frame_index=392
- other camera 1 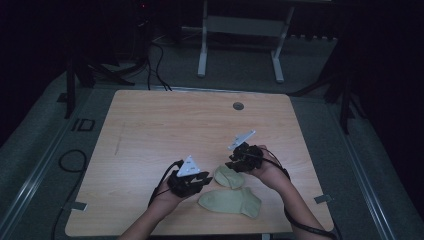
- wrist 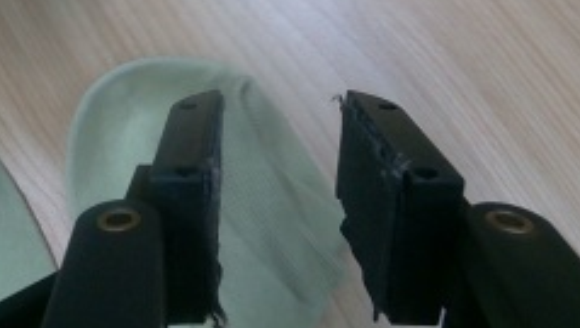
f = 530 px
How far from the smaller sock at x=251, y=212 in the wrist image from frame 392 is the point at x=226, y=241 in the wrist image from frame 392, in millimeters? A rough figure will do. 12 millimetres
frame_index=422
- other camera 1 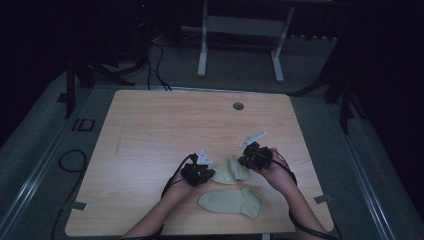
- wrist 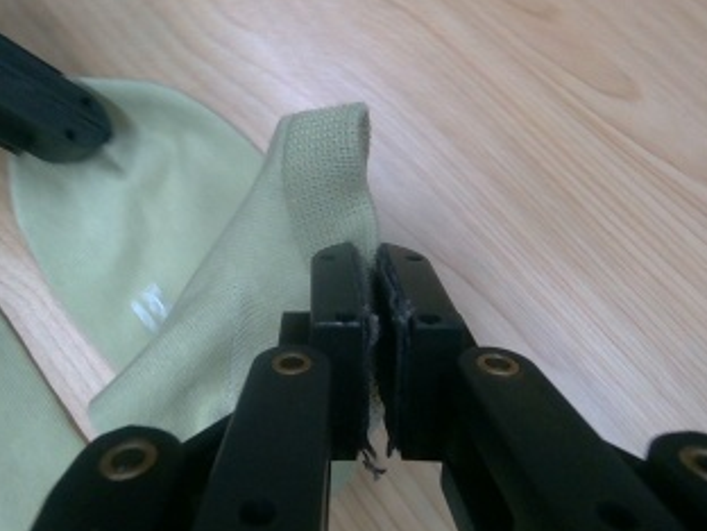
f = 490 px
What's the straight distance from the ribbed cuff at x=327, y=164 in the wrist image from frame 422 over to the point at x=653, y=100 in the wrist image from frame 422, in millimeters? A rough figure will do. 148 millimetres
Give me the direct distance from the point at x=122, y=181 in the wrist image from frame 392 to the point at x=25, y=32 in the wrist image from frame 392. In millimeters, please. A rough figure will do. 62 millimetres
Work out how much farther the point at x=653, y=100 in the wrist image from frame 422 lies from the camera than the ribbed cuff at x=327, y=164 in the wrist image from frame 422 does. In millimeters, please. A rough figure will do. 83 millimetres
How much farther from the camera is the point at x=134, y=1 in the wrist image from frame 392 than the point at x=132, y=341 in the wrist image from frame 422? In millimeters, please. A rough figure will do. 29 millimetres
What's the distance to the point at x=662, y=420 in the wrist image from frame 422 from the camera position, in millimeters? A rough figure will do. 163 millimetres
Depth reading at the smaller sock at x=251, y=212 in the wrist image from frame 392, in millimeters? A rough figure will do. 172 millimetres
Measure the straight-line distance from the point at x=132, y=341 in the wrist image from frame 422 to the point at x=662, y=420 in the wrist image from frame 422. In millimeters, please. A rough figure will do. 169 millimetres
